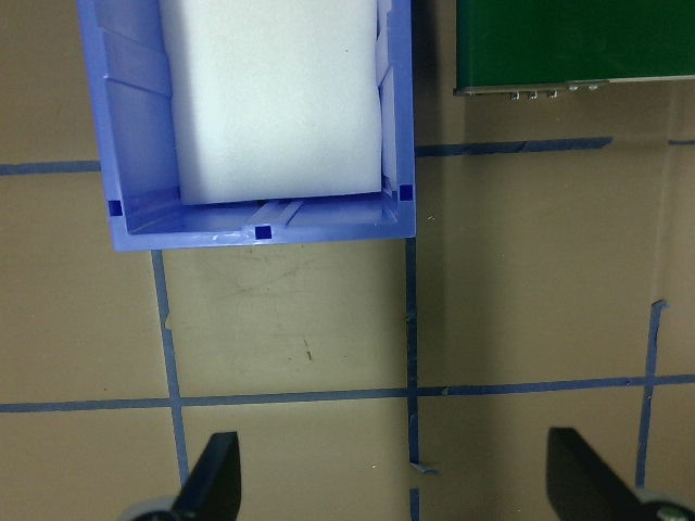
point (176, 436) or point (171, 96) in front	point (171, 96)
point (302, 411) z distance from camera	51.4 centimetres
point (466, 156) to point (171, 96) straight line	25.8 centimetres
point (176, 436) distance from point (443, 221)	35.0 centimetres
distant one of point (443, 221), point (680, 47)	point (443, 221)
point (565, 153) depth (from camera)	45.4 centimetres
estimated depth of point (466, 156)	45.5 centimetres
